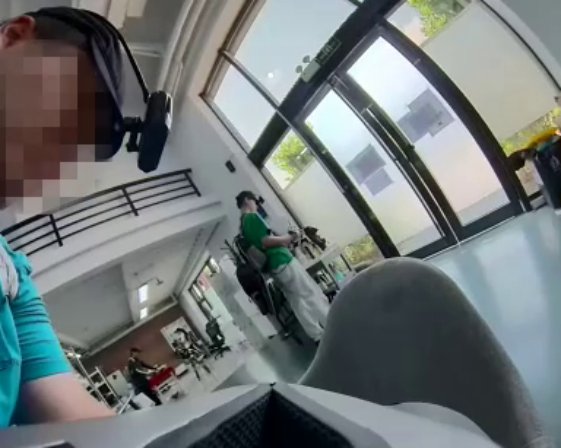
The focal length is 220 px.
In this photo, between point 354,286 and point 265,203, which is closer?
point 354,286

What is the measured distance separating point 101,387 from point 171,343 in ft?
8.375

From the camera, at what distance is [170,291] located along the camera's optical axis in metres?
6.632

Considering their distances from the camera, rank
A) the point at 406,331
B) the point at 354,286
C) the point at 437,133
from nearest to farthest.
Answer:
1. the point at 406,331
2. the point at 354,286
3. the point at 437,133

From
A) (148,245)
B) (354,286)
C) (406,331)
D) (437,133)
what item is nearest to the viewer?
(406,331)

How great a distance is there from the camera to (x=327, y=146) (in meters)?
2.871

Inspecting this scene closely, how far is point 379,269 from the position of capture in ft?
1.140

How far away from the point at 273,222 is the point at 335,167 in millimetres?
1150

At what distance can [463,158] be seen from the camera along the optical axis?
6.292 ft

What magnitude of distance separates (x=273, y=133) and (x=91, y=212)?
313.6 centimetres

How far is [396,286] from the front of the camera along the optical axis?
0.313 meters

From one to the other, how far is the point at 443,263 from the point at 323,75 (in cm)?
252.4

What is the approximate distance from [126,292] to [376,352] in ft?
18.509

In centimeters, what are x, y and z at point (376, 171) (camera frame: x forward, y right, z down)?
(256.1, 112.0, -64.9)

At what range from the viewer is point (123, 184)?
3489 mm

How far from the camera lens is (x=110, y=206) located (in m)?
3.200

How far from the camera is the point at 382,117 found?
2335 millimetres

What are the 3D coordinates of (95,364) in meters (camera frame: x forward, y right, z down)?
(4.541, -5.668, 3.926)

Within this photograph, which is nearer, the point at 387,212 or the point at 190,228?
the point at 387,212

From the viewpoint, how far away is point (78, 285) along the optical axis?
284.2 centimetres

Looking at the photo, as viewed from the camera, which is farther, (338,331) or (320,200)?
(320,200)

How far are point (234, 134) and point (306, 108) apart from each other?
1.456m

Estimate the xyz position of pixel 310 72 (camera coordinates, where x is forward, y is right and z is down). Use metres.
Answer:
(2.610, 0.371, -1.907)
